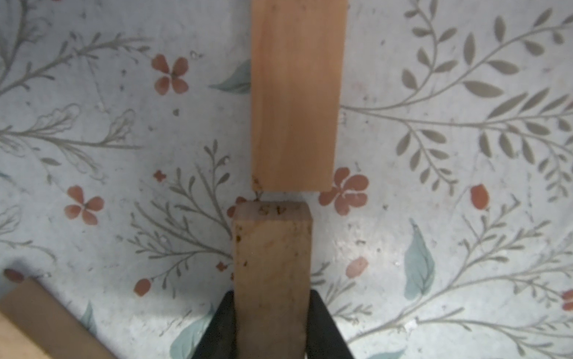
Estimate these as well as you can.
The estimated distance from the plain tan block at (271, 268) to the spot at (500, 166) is 8.3 cm.
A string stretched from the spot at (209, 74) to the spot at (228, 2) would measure 2.0 cm.
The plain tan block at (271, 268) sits 8.1 cm from the camera.
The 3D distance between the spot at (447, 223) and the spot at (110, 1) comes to 12.9 cm.
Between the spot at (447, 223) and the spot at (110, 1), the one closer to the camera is the spot at (110, 1).
